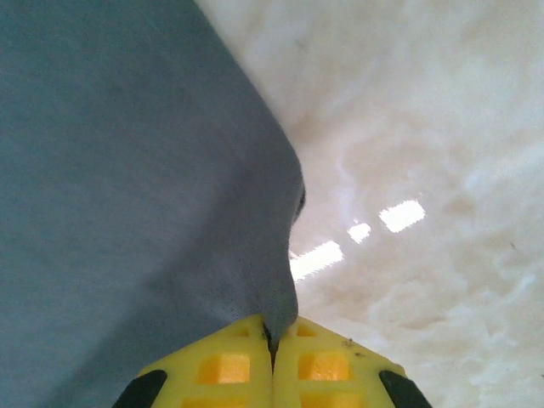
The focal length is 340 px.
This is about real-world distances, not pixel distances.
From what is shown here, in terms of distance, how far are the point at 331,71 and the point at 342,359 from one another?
0.10m

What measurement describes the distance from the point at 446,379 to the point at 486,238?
87 millimetres

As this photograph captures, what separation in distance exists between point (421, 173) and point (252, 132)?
7.5 cm

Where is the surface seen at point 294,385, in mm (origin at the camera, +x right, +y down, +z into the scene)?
(4, 32, 60)

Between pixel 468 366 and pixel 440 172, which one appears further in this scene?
pixel 468 366

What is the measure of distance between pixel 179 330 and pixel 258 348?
0.394 ft

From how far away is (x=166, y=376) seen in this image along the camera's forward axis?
62mm

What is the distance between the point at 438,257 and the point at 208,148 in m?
0.12

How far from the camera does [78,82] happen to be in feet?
0.44

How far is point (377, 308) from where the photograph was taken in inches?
6.61

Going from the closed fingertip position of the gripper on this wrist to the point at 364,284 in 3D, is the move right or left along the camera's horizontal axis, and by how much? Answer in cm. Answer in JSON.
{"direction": "right", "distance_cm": 4.4}

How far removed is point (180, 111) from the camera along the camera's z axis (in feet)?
0.46

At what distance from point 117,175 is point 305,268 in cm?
9.6

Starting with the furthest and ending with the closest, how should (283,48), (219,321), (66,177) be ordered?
(219,321) > (66,177) > (283,48)

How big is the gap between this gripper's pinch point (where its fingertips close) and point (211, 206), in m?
0.08

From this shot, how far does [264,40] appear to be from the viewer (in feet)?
0.41

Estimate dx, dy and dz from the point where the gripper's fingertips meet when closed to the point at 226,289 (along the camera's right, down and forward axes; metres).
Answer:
(-0.024, 0.006, 0.075)

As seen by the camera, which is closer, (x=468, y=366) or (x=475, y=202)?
(x=475, y=202)

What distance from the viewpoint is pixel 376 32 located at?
12.5 centimetres

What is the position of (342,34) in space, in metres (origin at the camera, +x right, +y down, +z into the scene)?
(0.027, -0.065, 0.125)

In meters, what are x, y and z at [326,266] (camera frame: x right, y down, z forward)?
(0.026, 0.028, 0.160)

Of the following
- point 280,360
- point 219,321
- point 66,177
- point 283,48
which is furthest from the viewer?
point 219,321

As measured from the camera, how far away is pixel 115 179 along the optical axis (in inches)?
5.85

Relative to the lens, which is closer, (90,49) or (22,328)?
(90,49)

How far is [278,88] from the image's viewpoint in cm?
13.2

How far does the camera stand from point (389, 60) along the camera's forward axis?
0.13 meters

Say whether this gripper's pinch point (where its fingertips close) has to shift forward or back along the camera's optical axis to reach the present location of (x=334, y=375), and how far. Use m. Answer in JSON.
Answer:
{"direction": "back", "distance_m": 0.023}
